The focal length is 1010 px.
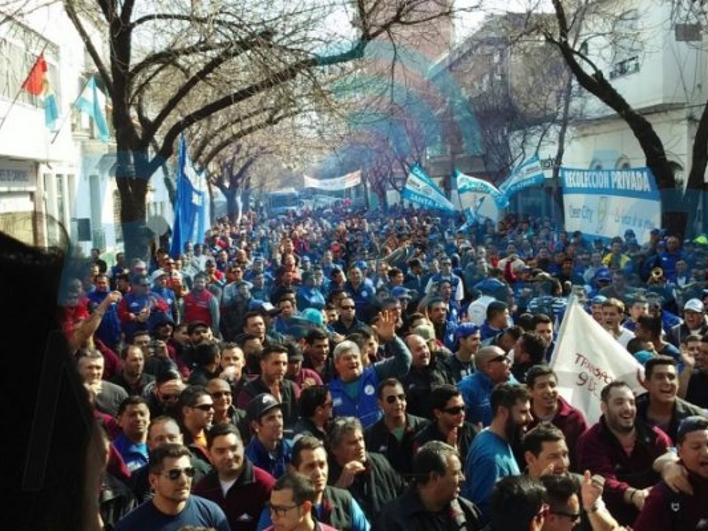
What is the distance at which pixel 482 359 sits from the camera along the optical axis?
7.22m

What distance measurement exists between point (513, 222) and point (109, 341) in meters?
22.2

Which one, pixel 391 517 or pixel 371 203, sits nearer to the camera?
pixel 391 517

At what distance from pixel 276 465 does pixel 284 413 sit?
1090mm

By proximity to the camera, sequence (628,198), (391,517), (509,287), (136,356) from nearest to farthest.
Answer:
(391,517) < (136,356) < (509,287) < (628,198)

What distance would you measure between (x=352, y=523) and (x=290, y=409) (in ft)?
7.25

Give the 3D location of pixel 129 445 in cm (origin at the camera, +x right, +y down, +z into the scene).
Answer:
(-134, 108, 606)

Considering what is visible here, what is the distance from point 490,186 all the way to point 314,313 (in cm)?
1312

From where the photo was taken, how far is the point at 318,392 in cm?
642

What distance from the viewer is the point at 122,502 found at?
5153 mm

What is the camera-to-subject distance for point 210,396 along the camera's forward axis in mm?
6379

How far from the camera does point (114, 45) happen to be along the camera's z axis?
43.5 ft

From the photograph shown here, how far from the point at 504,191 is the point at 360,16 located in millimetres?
10538

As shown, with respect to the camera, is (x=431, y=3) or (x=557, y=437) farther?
(x=431, y=3)

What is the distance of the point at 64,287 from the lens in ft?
2.40

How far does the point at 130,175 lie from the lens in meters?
14.6

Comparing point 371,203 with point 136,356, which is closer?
point 136,356

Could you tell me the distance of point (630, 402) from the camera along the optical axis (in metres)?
5.83

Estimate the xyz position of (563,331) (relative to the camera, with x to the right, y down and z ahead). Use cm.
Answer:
(165, 52, 791)

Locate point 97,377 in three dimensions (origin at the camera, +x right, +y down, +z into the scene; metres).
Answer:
(-1.65, 0.72, 6.53)

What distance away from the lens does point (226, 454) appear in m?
5.21

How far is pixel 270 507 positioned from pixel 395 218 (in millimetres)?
37745

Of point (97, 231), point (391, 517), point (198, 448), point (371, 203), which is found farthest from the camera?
point (371, 203)
